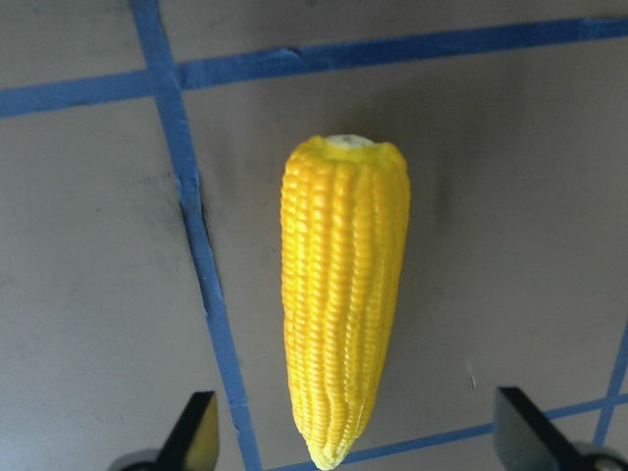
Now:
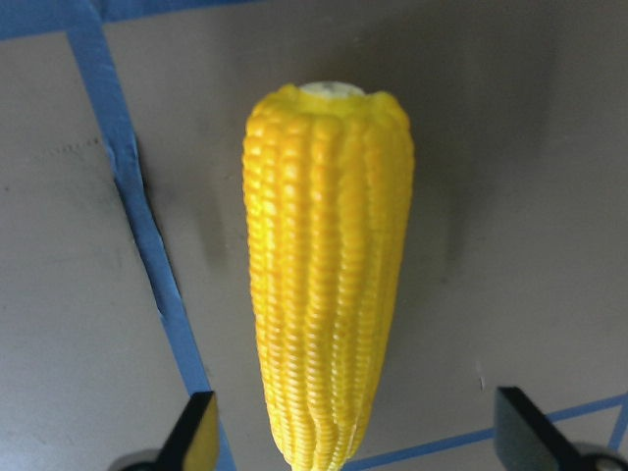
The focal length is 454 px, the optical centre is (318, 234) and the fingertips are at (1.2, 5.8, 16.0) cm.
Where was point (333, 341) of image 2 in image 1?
[346, 330]
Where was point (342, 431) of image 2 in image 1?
[352, 410]
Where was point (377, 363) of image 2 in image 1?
[381, 353]
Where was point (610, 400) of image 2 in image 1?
[592, 403]
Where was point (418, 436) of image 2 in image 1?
[417, 431]
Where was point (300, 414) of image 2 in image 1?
[319, 393]
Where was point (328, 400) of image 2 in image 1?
[341, 381]
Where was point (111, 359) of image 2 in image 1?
[162, 349]
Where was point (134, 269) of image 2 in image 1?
[188, 274]
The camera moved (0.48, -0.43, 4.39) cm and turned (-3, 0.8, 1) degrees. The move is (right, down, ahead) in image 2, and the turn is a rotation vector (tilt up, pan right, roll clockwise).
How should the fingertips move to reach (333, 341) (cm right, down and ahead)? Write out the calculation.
In image 1: (346, 330)
Lens distortion: small
With the camera's turn undone = (346, 330) rotated by (3, -0.8, -1) degrees = (341, 305)
Shift in y = 305 − 341 = -36 px
Pixels from centre = 305 − 234 = 71 px
Depth = (focal length × move down − pixels from centre × move ahead) / shift = (454 × (-0.43) − 71 × 4.39) / (-36) = (-195.22 − 311.69) / (-36) = -506.91 / (-36) = 14.1 cm
Right of the camera = (x − centre x) × depth / focal length = (333 − 318) × 14.1 / 454 = 0.5 cm
Down from the camera = (y − centre y) × depth / focal length = (341 − 234) × 14.1 / 454 = 3.3 cm
Offset = (right, down, depth) − fingertips = (0.5, 3.3, 14.1) − (1.2, 5.8, 16.0) = (-0.7, -2.5, -1.9) cm
Between the fingers? no
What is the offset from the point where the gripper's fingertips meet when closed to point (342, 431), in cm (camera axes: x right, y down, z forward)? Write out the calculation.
In image 1: (352, 410)
Lens distortion: small
With the camera's turn undone = (352, 410) rotated by (3, -0.8, -1) degrees = (348, 382)
Shift in y = 382 − 431 = -49 px
Pixels from centre = 382 − 234 = 148 px
Depth = (focal length × move down − pixels from centre × move ahead) / shift = (454 × (-0.43) − 148 × 4.39) / (-49) = (-195.22 − 649.72) / (-49) = -844.94 / (-49) = 17.2 cm
Right of the camera = (x − centre x) × depth / focal length = (342 − 318) × 17.2 / 454 = 0.9 cm
Down from the camera = (y − centre y) × depth / focal length = (431 − 234) × 17.2 / 454 = 7.5 cm
Offset = (right, down, depth) − fingertips = (0.9, 7.5, 17.2) − (1.2, 5.8, 16.0) = (-0.3, 1.7, 1.2) cm
Between the fingers? maybe
